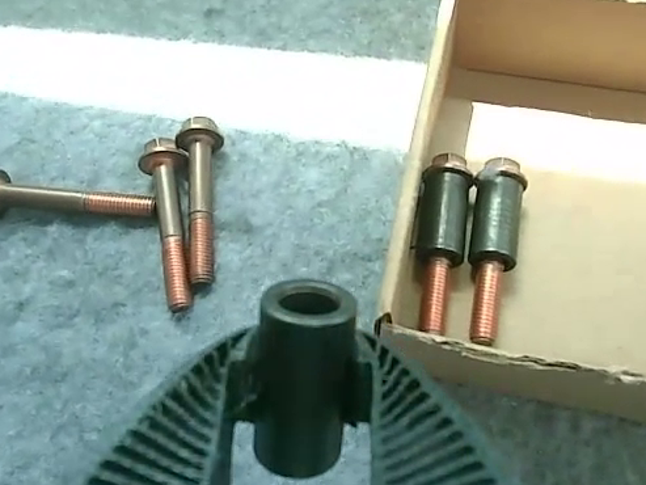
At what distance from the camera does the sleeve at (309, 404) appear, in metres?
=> Approximately 0.116 metres.
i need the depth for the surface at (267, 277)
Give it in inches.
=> Approximately 9.1 inches.
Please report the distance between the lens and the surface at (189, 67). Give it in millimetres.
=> Approximately 287 millimetres.
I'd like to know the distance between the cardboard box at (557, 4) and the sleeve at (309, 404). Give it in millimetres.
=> Approximately 200 millimetres.
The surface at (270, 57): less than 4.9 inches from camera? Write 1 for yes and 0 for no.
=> 0
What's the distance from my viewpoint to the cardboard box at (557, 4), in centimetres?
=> Approximately 23.6 centimetres.
